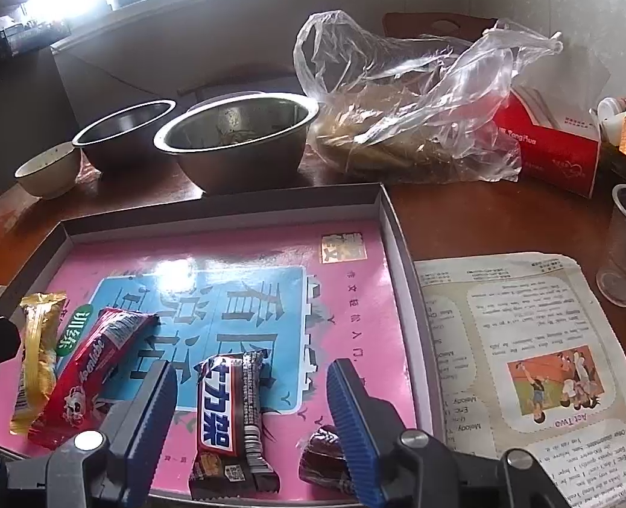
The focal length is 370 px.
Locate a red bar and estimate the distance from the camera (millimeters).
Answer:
[90,370], 172 millimeters

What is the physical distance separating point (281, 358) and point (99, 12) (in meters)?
1.412

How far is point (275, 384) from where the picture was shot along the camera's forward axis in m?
0.190

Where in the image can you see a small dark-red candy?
[319,460]

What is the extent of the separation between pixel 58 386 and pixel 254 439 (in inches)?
4.37

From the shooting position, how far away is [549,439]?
0.500 feet

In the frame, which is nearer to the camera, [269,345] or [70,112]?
[269,345]

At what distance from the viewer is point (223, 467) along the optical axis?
14.0 centimetres

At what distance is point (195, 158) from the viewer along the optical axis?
316mm

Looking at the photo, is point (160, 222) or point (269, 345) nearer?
point (269, 345)

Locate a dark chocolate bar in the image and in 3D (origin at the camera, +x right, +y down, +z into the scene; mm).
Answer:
(232, 424), at (-35, 77, 152)

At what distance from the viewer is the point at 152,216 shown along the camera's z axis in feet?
0.987

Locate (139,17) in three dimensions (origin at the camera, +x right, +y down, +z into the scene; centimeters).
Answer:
(-56.0, -84.1, 99.0)

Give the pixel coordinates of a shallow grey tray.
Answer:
[223, 204]

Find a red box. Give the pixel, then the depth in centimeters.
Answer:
(555,147), 31.6 centimeters

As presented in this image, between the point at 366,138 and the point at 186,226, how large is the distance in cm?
17.4

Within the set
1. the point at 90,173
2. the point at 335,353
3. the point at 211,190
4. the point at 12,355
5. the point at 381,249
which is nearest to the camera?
the point at 12,355

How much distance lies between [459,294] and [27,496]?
9.90 inches

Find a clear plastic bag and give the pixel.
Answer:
(410, 111)

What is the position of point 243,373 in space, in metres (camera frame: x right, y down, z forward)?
(-0.034, 0.060, 0.175)

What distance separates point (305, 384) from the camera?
18.9 cm

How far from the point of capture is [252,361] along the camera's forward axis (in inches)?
7.21

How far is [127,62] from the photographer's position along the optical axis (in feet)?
3.538
